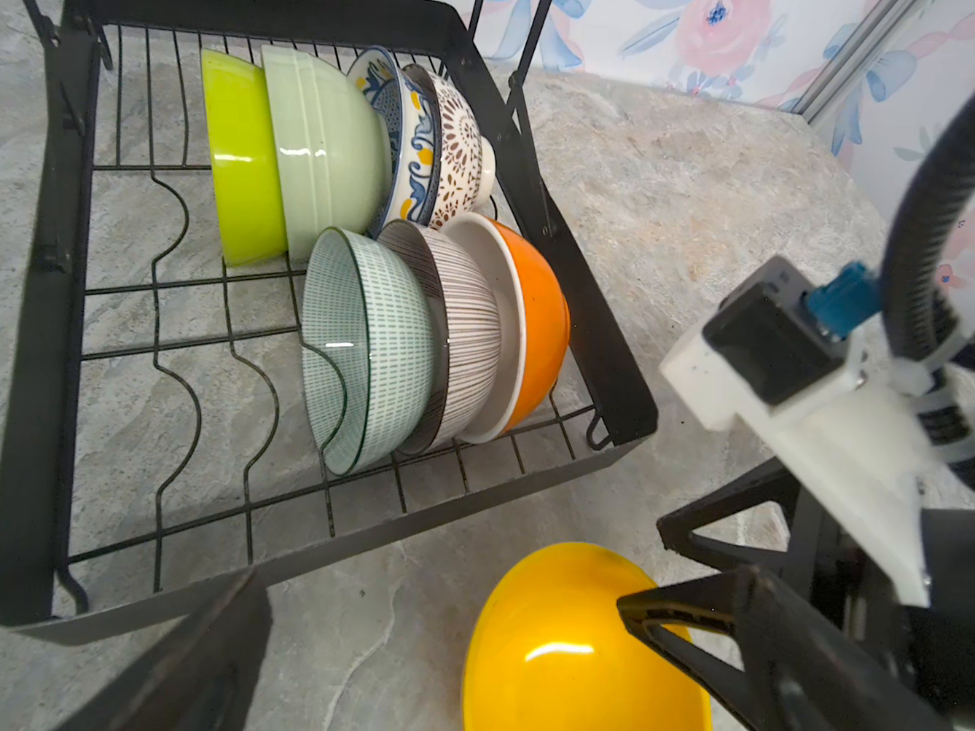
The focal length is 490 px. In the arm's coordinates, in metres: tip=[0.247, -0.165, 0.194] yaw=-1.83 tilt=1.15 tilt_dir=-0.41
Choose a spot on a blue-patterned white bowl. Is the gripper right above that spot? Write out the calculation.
Blue-patterned white bowl: at (421, 114)
Going straight down, the gripper lands at: (389, 661)
Gap right in the picture ≈ -0.029 m (as if seen from straight overhead; perspective puts the point's pixel right of the landing spot)
Gap up in the picture ≈ 0.232 m
Picture right, in the arm's axes = (cos(yaw), sin(yaw)) = (cos(-1.83), sin(-1.83)) = (-0.256, -0.967)
Picture up, in the arm's axes = (-sin(yaw), cos(yaw)) = (0.967, -0.256)
Move = gap right × picture right + gap up × picture up = -0.029 × (-0.256, -0.967) + 0.232 × (0.967, -0.256) = (0.232, -0.031) m
New position = tip + move = (0.247, -0.165) + (0.232, -0.031) = (0.479, -0.196) m
Distance to move = √(0.232² + (-0.031)²) = 0.234 m
Lined up (within 0.02 m)? 0.234 ≥ 0.02, so no
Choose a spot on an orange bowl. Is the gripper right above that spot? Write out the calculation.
Orange bowl: at (547, 308)
Going straight down, the gripper lands at: (389, 661)
Gap right in the picture ≈ 0.043 m
Gap up in the picture ≈ 0.124 m
Picture right, in the arm's axes = (cos(yaw), sin(yaw)) = (cos(-1.83), sin(-1.83)) = (-0.256, -0.967)
Picture up, in the arm's axes = (-sin(yaw), cos(yaw)) = (0.967, -0.256)
Move = gap right × picture right + gap up × picture up = 0.043 × (-0.256, -0.967) + 0.124 × (0.967, -0.256) = (0.109, -0.073) m
New position = tip + move = (0.247, -0.165) + (0.109, -0.073) = (0.356, -0.238) m
Distance to move = √(0.109² + (-0.073)²) = 0.131 m
Lined up (within 0.02 m)? 0.131 ≥ 0.02, so no
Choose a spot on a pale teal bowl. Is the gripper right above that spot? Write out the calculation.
Pale teal bowl: at (372, 381)
Going straight down, the gripper lands at: (389, 661)
Gap right in the picture ≈ -0.031 m
Gap up in the picture ≈ 0.078 m
Picture right, in the arm's axes = (cos(yaw), sin(yaw)) = (cos(-1.83), sin(-1.83)) = (-0.256, -0.967)
Picture up, in the arm's axes = (-sin(yaw), cos(yaw)) = (0.967, -0.256)
Move = gap right × picture right + gap up × picture up = -0.031 × (-0.256, -0.967) + 0.078 × (0.967, -0.256) = (0.083, 0.010) m
New position = tip + move = (0.247, -0.165) + (0.083, 0.010) = (0.330, -0.155) m
Distance to move = √(0.083² + 0.010²) = 0.084 m
Lined up (within 0.02 m)? 0.084 ≥ 0.02, so no
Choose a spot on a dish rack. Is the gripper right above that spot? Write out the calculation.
Dish rack: at (183, 387)
Going straight down, the gripper lands at: (389, 661)
Gap right in the picture ≈ -0.127 m
Gap up in the picture ≈ 0.112 m
Picture right, in the arm's axes = (cos(yaw), sin(yaw)) = (cos(-1.83), sin(-1.83)) = (-0.256, -0.967)
Picture up, in the arm's axes = (-sin(yaw), cos(yaw)) = (0.967, -0.256)
Move = gap right × picture right + gap up × picture up = -0.127 × (-0.256, -0.967) + 0.112 × (0.967, -0.256) = (0.141, 0.094) m
New position = tip + move = (0.247, -0.165) + (0.141, 0.094) = (0.388, -0.071) m
Distance to move = √(0.141² + 0.094²) = 0.169 m
Lined up (within 0.02 m)? 0.169 ≥ 0.02, so no
